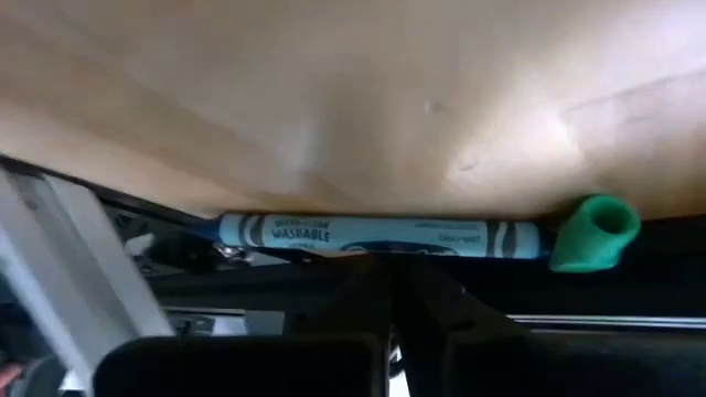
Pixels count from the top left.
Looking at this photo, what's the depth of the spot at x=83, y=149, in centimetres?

8cm

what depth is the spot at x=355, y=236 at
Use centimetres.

10cm

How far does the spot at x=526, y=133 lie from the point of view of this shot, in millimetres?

58mm

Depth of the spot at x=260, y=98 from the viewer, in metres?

0.06m

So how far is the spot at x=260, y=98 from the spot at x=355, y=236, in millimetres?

52mm

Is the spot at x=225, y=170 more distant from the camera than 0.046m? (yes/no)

yes

